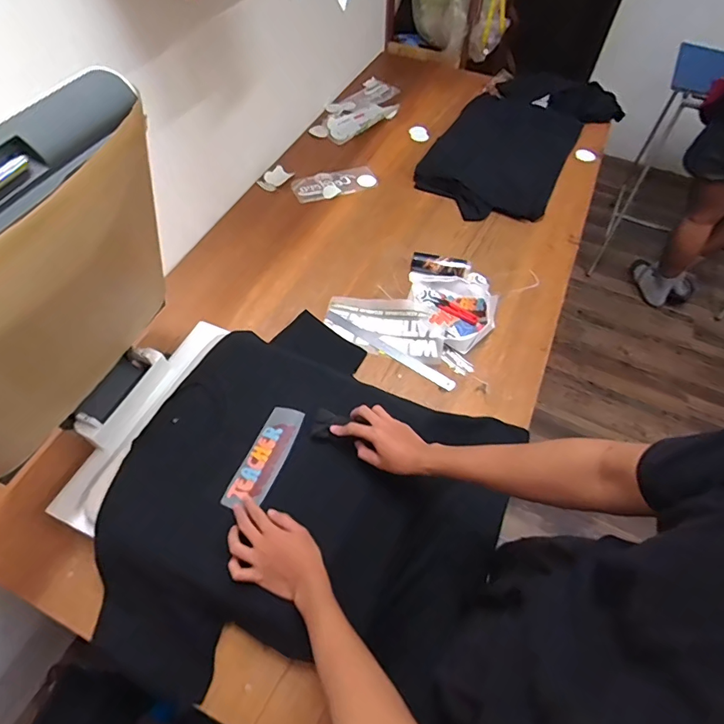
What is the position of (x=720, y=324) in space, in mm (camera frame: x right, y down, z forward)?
(1709, -178, 2140)

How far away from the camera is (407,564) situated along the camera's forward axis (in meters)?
0.735

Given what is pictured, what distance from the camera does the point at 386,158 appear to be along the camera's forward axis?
4.552 feet

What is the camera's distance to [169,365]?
0.827 m

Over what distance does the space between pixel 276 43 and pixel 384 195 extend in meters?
0.585

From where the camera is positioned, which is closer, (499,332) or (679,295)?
(499,332)

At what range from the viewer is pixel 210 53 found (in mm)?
1112

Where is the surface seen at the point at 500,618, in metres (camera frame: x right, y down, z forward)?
(0.169, 0.313, 0.547)

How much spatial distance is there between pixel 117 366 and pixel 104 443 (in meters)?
0.160

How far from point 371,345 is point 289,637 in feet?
1.874

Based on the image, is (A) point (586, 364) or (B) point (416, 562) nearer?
(B) point (416, 562)

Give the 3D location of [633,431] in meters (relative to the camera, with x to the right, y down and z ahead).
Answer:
(1.066, 0.274, 1.763)

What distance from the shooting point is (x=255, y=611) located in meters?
0.623

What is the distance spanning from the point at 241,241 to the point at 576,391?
1436mm

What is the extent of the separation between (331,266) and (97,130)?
2.186 ft

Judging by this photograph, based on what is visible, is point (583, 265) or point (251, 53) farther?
point (583, 265)

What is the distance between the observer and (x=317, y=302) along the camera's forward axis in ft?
3.484

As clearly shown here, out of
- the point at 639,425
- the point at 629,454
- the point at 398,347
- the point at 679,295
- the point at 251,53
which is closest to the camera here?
the point at 629,454

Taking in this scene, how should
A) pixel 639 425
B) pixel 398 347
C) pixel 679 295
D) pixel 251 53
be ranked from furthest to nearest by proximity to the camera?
pixel 679 295 > pixel 639 425 > pixel 251 53 > pixel 398 347

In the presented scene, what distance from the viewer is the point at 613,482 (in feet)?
1.495

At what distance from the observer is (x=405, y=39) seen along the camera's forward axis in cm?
172.0

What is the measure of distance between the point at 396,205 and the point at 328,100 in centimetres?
62.7

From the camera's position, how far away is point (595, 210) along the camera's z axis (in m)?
2.396
